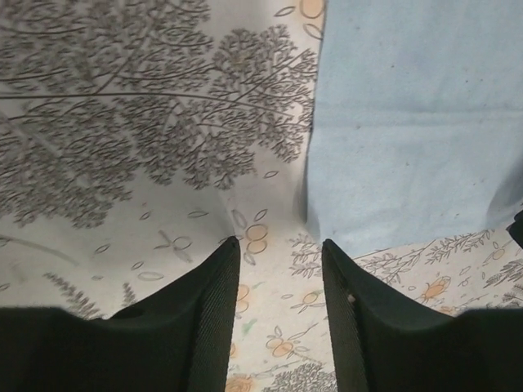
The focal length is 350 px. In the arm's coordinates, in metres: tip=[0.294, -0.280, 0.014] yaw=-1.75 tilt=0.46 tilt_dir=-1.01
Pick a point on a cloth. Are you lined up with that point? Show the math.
Cloth: at (445, 122)
Where the gripper would land: (275, 231)
Gap right in the picture ≈ 0.079 m
Gap up in the picture ≈ 0.042 m
Picture right, in the arm's axes = (cos(yaw), sin(yaw)) = (cos(-1.75), sin(-1.75)) = (-0.178, -0.984)
Picture up, in the arm's axes = (-sin(yaw), cos(yaw)) = (0.984, -0.178)
Move = gap right * picture right + gap up * picture up = 0.079 * (-0.178, -0.984) + 0.042 * (0.984, -0.178) = (0.027, -0.085) m
New position = tip + move = (0.294, -0.280) + (0.027, -0.085) = (0.321, -0.365) m
Distance to move = sqrt(0.027^2 + (-0.085)^2) = 0.089 m
Lined up (within 0.02 m)? 0.089 >= 0.02, so no
